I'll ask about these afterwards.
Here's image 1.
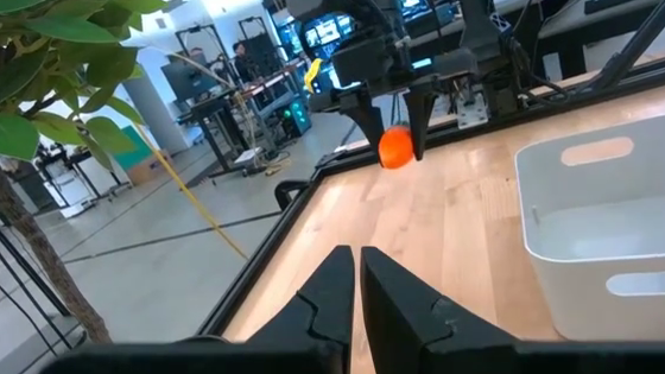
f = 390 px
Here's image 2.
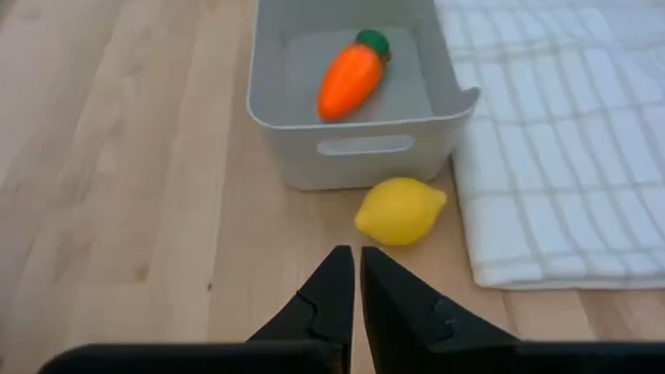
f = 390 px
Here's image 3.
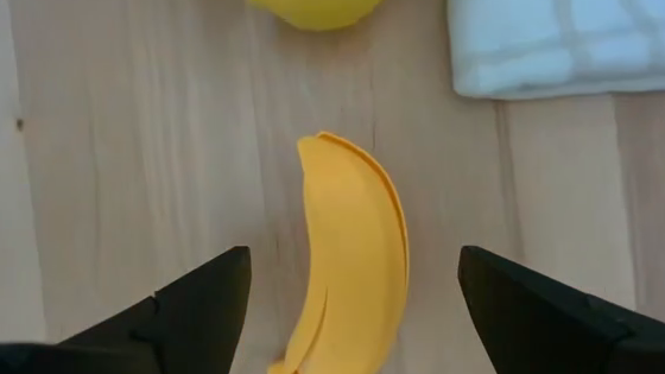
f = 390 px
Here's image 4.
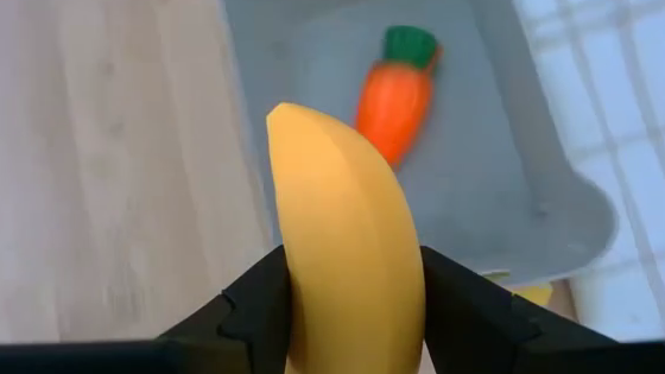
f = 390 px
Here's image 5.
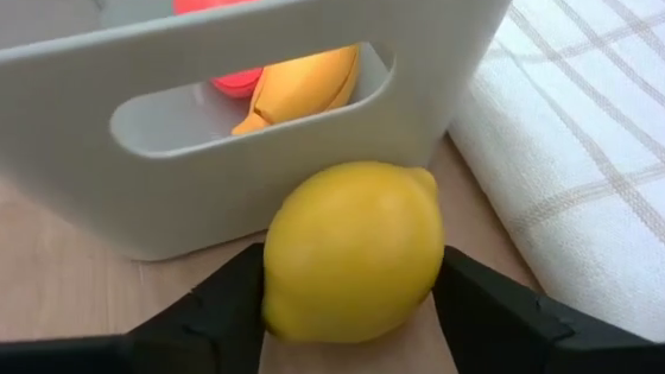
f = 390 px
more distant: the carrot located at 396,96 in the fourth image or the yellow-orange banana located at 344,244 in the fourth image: carrot
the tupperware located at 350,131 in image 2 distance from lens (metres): 0.2
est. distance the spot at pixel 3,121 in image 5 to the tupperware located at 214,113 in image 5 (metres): 0.1
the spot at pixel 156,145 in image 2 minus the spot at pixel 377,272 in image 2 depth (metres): 0.2
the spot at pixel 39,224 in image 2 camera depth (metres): 0.3
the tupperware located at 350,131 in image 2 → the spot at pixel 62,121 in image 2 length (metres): 0.3
